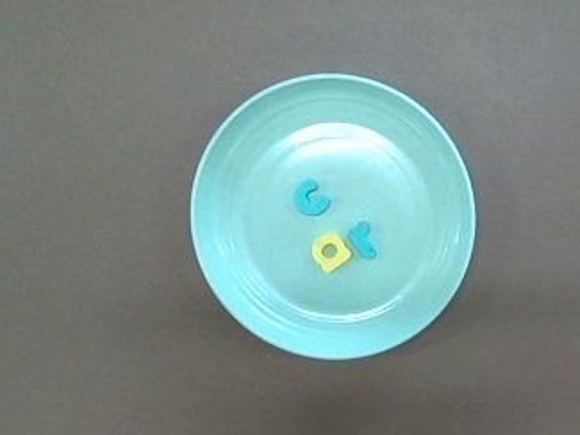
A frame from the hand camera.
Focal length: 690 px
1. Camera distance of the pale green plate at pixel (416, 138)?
approximately 48.2 cm
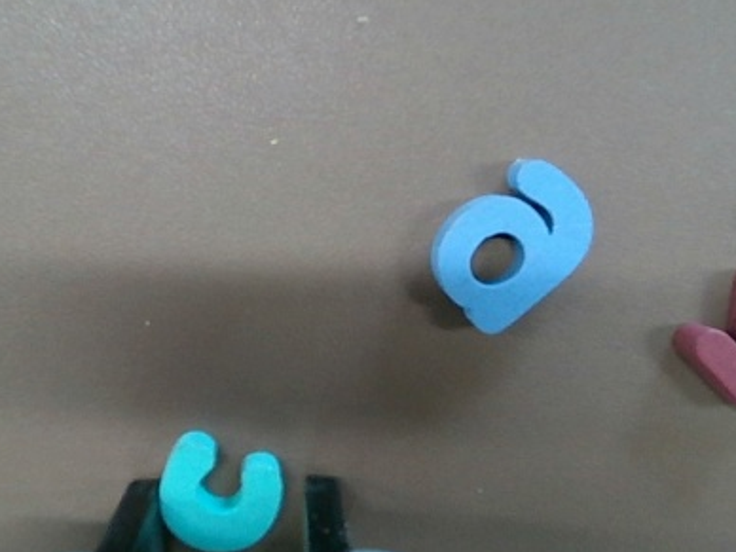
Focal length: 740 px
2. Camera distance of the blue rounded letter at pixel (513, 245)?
approximately 15.3 cm
